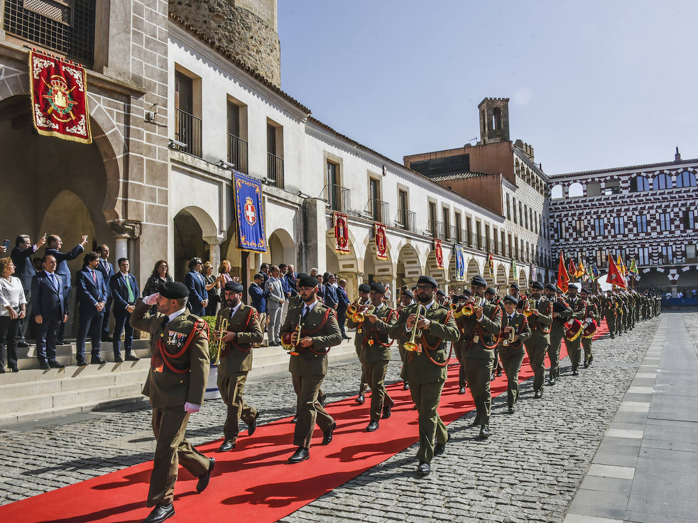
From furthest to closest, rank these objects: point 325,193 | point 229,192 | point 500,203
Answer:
point 500,203 > point 325,193 > point 229,192

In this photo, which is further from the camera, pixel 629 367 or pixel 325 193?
pixel 325 193

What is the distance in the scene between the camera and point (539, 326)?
9460mm

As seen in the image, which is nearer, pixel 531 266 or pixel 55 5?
pixel 55 5

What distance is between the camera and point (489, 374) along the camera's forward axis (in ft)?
23.6

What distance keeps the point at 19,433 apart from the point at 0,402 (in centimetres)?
77

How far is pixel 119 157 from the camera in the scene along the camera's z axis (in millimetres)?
11373

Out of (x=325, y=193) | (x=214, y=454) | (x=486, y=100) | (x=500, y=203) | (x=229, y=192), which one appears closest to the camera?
(x=214, y=454)

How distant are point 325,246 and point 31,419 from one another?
40.7 feet

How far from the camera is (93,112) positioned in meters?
10.9

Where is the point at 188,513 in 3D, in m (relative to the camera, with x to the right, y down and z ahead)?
(-1.25, 1.96, 4.41)

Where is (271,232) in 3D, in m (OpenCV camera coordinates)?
(-2.32, -0.87, 16.90)

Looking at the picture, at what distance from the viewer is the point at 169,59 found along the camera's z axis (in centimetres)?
1385

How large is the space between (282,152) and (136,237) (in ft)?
26.3

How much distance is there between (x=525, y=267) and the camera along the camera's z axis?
4892 cm

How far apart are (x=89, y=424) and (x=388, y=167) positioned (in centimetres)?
2160

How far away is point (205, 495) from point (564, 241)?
2389 inches

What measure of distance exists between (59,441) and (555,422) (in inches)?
242

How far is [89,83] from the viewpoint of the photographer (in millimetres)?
10904

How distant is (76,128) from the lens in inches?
412

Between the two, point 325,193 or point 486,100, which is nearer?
point 325,193

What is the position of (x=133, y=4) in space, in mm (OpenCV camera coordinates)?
(-4590, -5481, 12100)

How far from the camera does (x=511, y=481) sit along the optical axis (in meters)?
5.03
